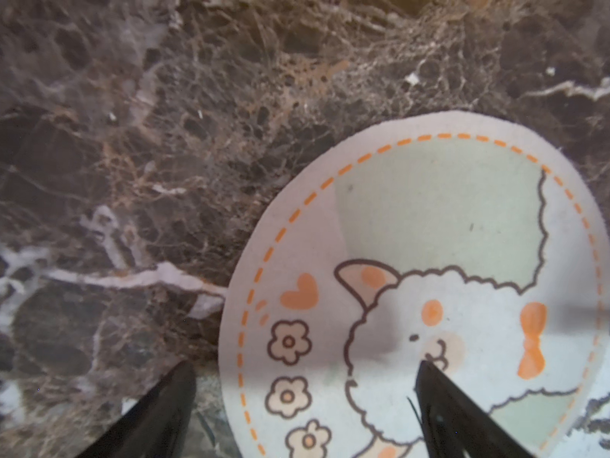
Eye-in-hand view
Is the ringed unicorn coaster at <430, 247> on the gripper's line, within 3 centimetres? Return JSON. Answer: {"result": false}
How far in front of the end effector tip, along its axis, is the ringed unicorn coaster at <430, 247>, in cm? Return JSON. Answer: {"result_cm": 2.3}
